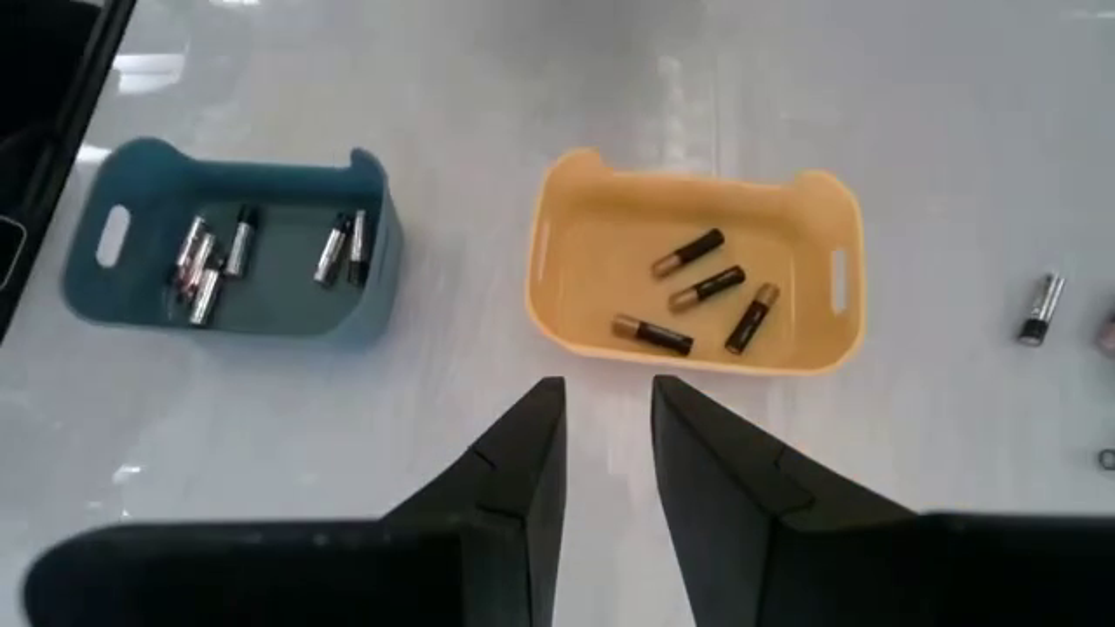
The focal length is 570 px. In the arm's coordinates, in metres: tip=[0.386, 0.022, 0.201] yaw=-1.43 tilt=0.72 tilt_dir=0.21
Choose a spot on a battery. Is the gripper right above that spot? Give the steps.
Battery: pixel (1035, 328)
Going straight down, the gripper lands at: (600, 484)
Error right in the picture ≈ 0.233 m
Error up in the picture ≈ 0.079 m
Picture right, in the arm's axes = (cos(yaw), sin(yaw)) = (cos(-1.43), sin(-1.43)) = (0.140, -0.990)
Picture up, in the arm's axes = (-sin(yaw), cos(yaw)) = (0.990, 0.140)
Move = error right × picture right + error up × picture up = 0.233 × (0.140, -0.990) + 0.079 × (0.990, 0.140) = (0.111, -0.220) m
Goal = tip + move = (0.386, 0.022) + (0.111, -0.220) = (0.497, -0.198) m
Length of the move = √(0.111² + (-0.220)²) = 0.246 m
Lined up (within 0.02 m)? 0.246 ≥ 0.02, so no
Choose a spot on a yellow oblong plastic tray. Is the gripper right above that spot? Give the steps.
Yellow oblong plastic tray: pixel (617, 218)
Going straight down, the gripper lands at: (600, 484)
Error right in the picture ≈ 0.013 m
Error up in the picture ≈ 0.147 m
Picture right, in the arm's axes = (cos(yaw), sin(yaw)) = (cos(-1.43), sin(-1.43)) = (0.140, -0.990)
Picture up, in the arm's axes = (-sin(yaw), cos(yaw)) = (0.990, 0.140)
Move = error right × picture right + error up × picture up = 0.013 × (0.140, -0.990) + 0.147 × (0.990, 0.140) = (0.147, 0.008) m
Goal = tip + move = (0.386, 0.022) + (0.147, 0.008) = (0.533, 0.030) m
Length of the move = √(0.147² + 0.008²) = 0.147 m
Lined up (within 0.02 m)? 0.147 ≥ 0.02, so no
